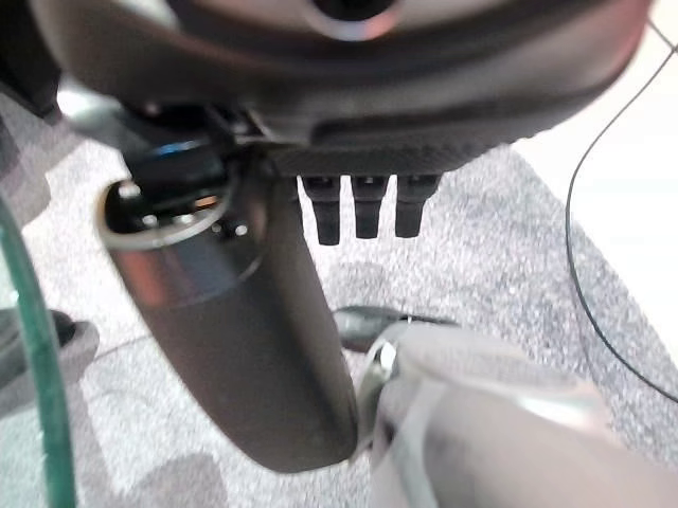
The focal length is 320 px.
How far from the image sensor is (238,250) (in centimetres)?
6.1

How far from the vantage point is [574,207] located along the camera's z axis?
48.4 cm

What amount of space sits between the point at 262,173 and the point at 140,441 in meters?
0.566

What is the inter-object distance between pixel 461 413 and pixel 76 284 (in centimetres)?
64.4

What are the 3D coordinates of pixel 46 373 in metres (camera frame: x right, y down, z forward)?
(-0.122, 0.046, 0.133)

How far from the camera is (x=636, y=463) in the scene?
93 mm

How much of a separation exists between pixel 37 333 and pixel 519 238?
543 millimetres

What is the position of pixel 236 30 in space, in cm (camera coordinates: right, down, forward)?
(-1.3, -3.0, 4.1)

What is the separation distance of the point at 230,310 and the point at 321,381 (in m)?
0.036

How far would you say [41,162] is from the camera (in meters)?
0.582

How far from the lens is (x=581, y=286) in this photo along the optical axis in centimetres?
46.2

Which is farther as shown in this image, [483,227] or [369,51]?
[483,227]

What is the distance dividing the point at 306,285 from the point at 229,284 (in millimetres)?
23

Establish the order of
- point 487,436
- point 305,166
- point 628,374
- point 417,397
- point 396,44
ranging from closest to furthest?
point 396,44 < point 305,166 < point 487,436 < point 417,397 < point 628,374

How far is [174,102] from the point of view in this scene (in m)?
0.050

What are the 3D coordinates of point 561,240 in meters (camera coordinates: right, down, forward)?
(0.339, -0.033, 0.482)

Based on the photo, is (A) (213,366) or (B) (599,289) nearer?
(A) (213,366)

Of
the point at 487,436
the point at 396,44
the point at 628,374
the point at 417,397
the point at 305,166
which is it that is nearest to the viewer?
the point at 396,44

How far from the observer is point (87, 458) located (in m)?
0.472

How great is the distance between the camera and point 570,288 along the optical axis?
46.6 cm

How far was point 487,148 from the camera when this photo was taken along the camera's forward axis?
64mm

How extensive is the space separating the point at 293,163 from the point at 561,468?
105 millimetres

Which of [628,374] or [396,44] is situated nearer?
[396,44]
